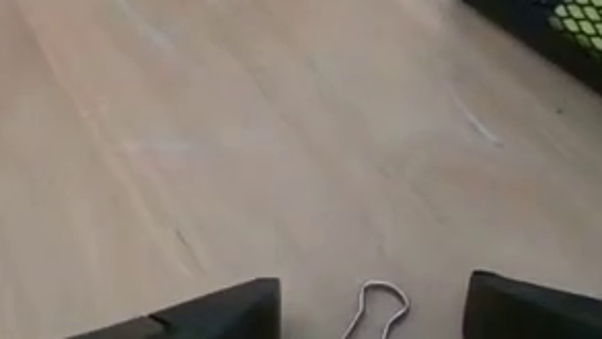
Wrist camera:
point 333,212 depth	0.11m.
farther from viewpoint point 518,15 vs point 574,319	Point 518,15.
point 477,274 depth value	0.10m.
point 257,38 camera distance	0.13m.
